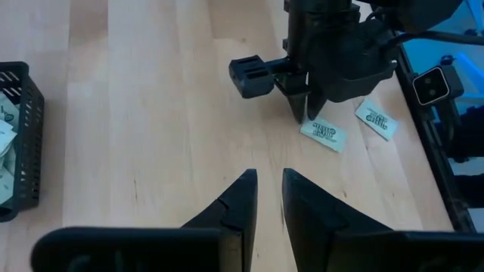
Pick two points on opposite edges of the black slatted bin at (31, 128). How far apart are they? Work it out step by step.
True size: about 14.5 cm
Edge pixels: (21, 62), (21, 210)
Size in pixels = 210 - 62 = 148 px
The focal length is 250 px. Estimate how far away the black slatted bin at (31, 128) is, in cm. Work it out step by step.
Depth = focal length * true size / size in pixels = 250 * 14.5 / 148 = 24.5 cm
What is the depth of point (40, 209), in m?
0.255
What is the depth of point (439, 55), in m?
0.394
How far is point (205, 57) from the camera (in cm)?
34.0
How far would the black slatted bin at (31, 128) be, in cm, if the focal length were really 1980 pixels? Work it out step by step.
Depth = focal length * true size / size in pixels = 1980 * 14.5 / 148 = 194.0 cm
